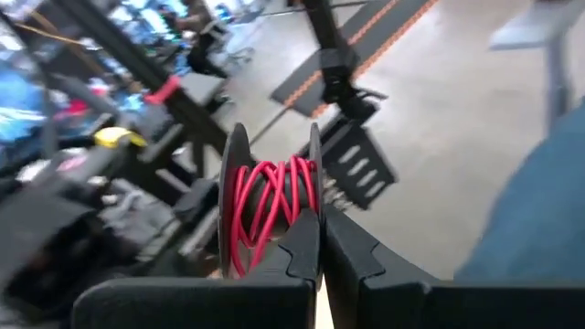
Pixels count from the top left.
Seen from the camera, the spot at pixel x=377, y=23 lies at a depth of 276 centimetres.
The dark spool located at x=270, y=206 sits 13 centimetres from the camera.
The depth of the spot at pixel x=524, y=35 is 53 centimetres.
Of the spot at pixel x=217, y=193 and the spot at pixel x=540, y=108, the more distant from the viewpoint is the spot at pixel x=540, y=108.
